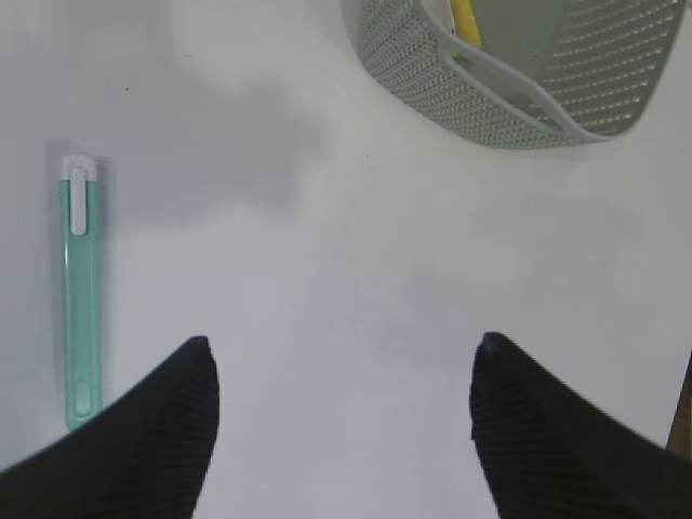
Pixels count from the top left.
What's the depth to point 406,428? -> Approx. 311 mm.
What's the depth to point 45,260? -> Approx. 246 mm.
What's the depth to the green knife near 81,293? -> Approx. 242 mm.
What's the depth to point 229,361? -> Approx. 275 mm.
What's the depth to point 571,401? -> Approx. 88 mm.
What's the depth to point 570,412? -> Approx. 84 mm.
